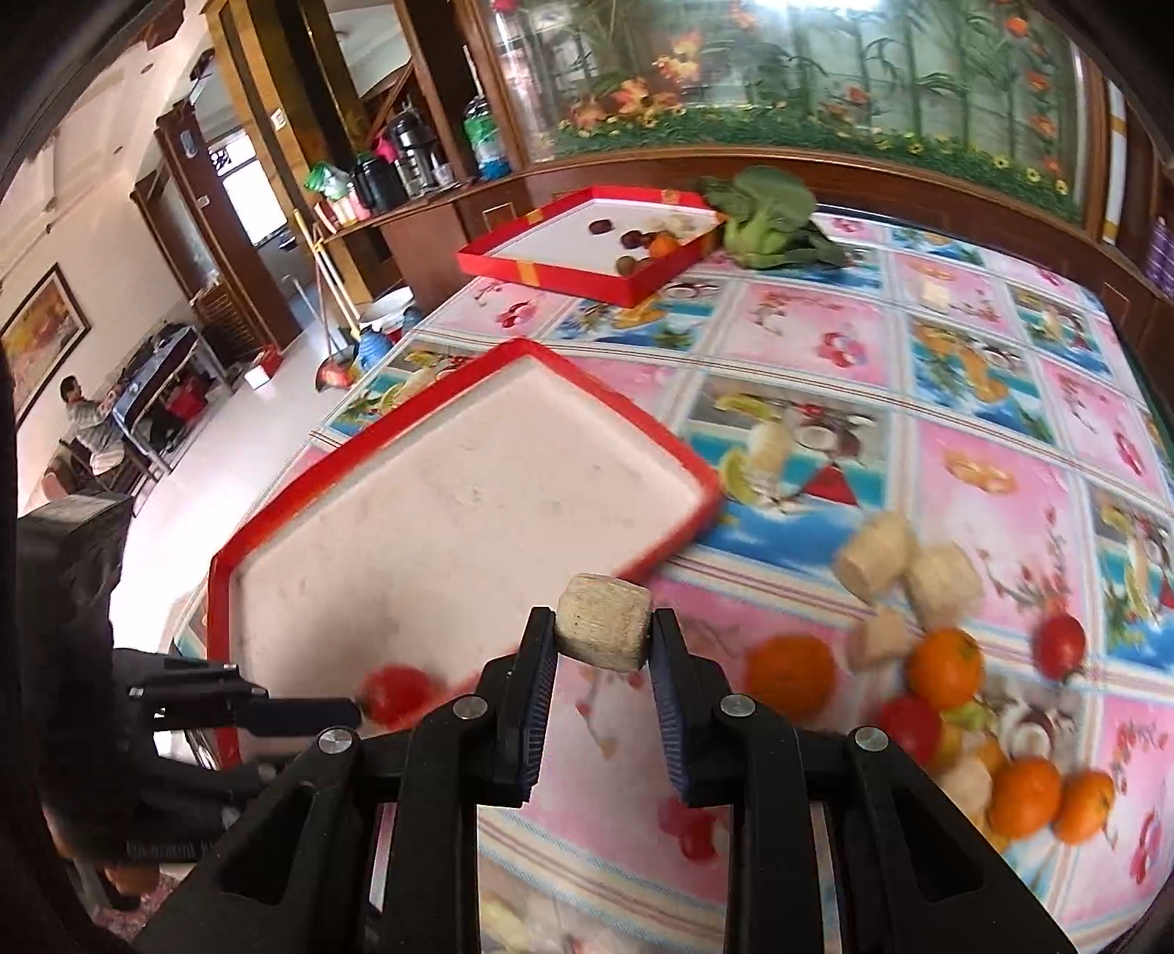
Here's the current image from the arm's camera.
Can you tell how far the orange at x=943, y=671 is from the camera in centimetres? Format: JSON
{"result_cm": 12.6}
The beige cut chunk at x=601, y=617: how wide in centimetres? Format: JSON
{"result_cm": 2.4}
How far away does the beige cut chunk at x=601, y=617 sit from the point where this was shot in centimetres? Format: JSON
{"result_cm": 11.5}
